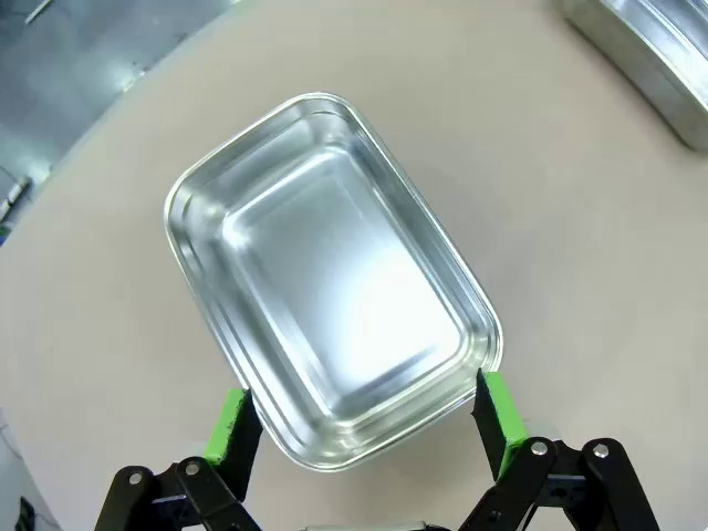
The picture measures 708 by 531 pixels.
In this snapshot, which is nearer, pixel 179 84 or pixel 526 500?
pixel 526 500

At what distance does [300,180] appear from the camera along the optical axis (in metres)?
0.259

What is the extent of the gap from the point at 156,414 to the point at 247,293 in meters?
0.120

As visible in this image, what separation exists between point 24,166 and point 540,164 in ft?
6.865

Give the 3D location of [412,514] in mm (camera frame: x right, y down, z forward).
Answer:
(33, 150, 232)

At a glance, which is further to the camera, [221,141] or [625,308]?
[221,141]

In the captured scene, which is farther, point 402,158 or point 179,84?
point 179,84

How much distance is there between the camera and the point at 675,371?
0.217 m

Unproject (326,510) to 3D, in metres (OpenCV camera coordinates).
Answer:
(-0.024, 0.150, 0.239)

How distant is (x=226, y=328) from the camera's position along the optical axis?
209 mm

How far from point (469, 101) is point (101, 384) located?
0.352m

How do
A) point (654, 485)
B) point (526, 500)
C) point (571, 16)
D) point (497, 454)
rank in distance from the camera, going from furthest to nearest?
point (571, 16) > point (654, 485) > point (497, 454) > point (526, 500)

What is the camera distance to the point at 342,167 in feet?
0.839

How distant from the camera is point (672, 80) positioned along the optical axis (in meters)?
0.201

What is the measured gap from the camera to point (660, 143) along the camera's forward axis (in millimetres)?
231

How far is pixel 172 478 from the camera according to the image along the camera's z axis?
0.093 meters

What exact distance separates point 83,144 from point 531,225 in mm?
382

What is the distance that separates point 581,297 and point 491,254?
6.6cm

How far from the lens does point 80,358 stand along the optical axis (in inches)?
10.70

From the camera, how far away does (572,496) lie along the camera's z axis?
8.8cm

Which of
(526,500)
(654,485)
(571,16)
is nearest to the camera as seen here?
(526,500)

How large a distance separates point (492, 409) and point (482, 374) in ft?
0.058

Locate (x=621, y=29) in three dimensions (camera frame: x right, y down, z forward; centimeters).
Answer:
(19.1, -19.0, 20.6)
